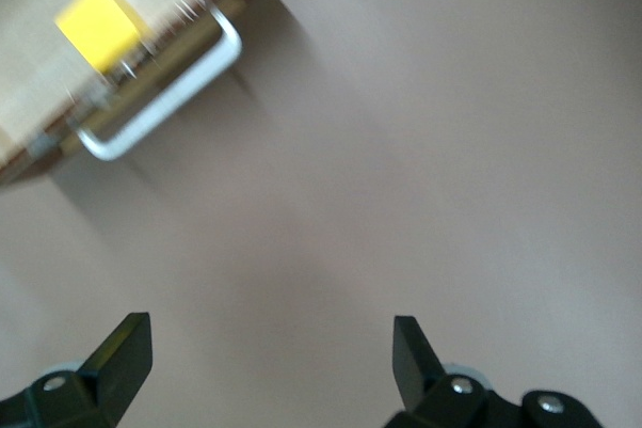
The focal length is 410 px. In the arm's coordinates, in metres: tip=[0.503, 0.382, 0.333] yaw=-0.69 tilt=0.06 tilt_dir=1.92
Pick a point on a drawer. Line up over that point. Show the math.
Drawer: at (162, 67)
Where the gripper would land: (305, 200)
Error right in the image ≈ -0.119 m
Error up in the image ≈ 0.138 m
Image right, in the arm's axes = (cos(yaw), sin(yaw)) = (cos(-0.69), sin(-0.69)) = (0.771, -0.637)
Image up, in the arm's axes = (-sin(yaw), cos(yaw)) = (0.637, 0.771)
Move = error right × image right + error up × image up = -0.119 × (0.771, -0.637) + 0.138 × (0.637, 0.771) = (-0.004, 0.182) m
Goal = tip + move = (0.503, 0.382) + (-0.004, 0.182) = (0.499, 0.564) m
Length of the move = √((-0.004)² + 0.182²) = 0.182 m
Lined up before moving (within 0.02 m)? 0.182 ≥ 0.02, so no
